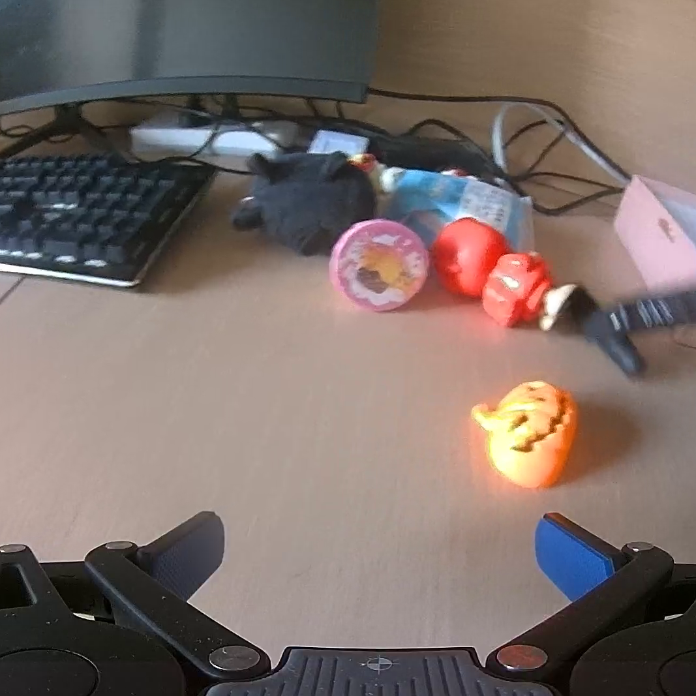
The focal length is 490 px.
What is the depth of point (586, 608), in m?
0.07
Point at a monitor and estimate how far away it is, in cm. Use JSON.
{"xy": [114, 33], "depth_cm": 30.2}
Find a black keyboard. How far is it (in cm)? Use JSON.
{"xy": [37, 216], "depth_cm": 28.4}
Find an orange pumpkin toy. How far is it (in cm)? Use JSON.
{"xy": [529, 434], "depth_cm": 21.7}
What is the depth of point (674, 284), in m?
0.34
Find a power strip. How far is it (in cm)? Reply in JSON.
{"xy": [206, 138], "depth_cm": 43.9}
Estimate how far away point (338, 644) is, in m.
0.17
